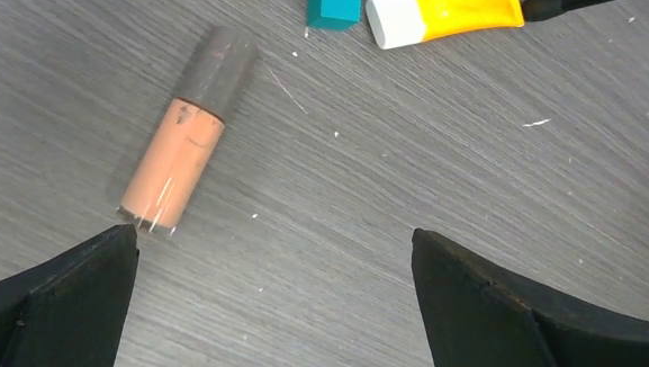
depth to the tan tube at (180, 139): 246 mm.
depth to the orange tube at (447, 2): 312 mm.
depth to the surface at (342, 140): 311 mm.
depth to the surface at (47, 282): 93 mm.
